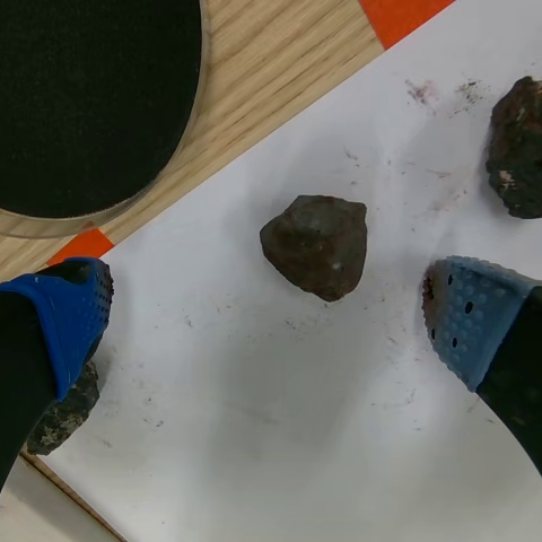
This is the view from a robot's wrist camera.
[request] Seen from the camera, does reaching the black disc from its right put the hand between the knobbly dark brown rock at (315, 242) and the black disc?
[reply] Yes.
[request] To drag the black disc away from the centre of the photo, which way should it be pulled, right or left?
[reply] Left.
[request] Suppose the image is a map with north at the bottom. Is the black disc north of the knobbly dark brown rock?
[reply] No.
